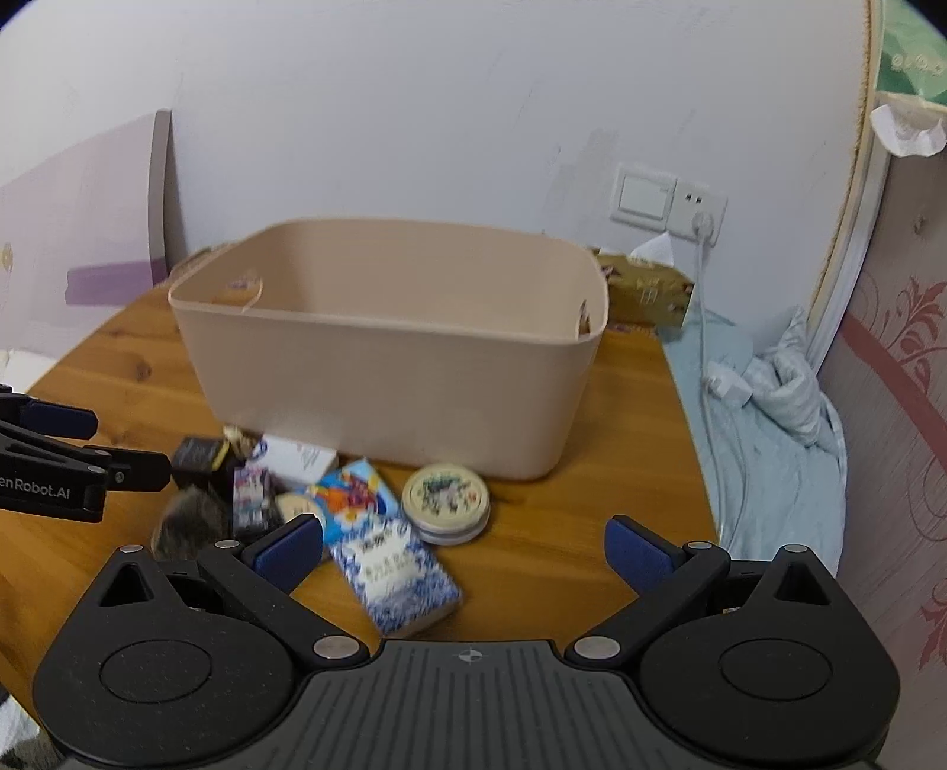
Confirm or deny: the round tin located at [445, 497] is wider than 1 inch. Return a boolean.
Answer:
true
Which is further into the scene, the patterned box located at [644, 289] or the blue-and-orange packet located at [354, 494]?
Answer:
the patterned box
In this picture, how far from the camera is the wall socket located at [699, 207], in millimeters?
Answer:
roughly 541 millimeters
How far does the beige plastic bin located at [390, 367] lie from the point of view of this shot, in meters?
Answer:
roughly 0.233 meters
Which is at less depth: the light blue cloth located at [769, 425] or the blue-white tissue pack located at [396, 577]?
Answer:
the blue-white tissue pack
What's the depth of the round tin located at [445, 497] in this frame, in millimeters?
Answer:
roughly 261 millimeters
